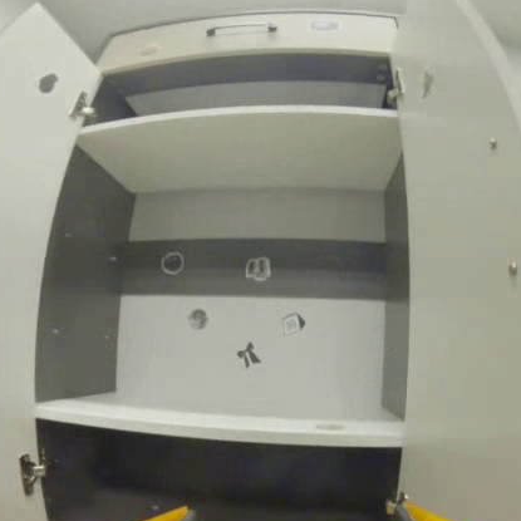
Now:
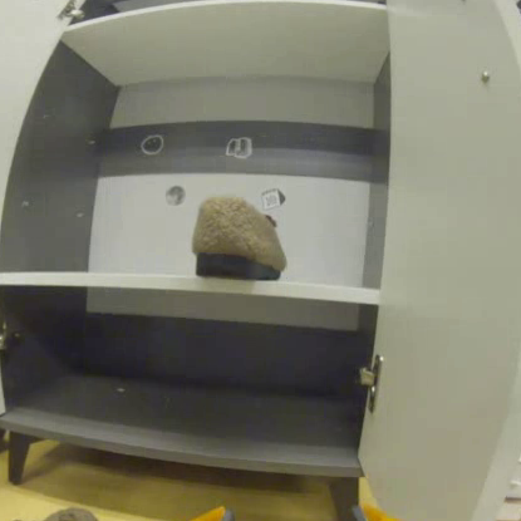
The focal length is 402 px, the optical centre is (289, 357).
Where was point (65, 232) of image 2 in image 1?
[92, 352]
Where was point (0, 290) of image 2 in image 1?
[39, 423]
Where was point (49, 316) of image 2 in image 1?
[83, 436]
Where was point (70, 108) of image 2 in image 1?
[90, 222]
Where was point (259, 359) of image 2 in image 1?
[286, 475]
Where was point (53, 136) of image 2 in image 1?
[76, 257]
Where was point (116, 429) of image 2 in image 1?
out of view
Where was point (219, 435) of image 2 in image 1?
out of view
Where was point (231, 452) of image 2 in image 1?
out of view
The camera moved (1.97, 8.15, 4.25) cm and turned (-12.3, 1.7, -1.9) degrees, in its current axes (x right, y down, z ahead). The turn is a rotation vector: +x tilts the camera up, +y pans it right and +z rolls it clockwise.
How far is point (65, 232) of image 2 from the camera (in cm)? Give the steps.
Same point in image 1: (92, 352)
Lens distortion: too large to triangulate
Estimated depth ~ 55.7 cm
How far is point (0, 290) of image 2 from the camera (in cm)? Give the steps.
Same point in image 1: (39, 423)
Lens distortion: too large to triangulate
Estimated depth ~ 41.7 cm
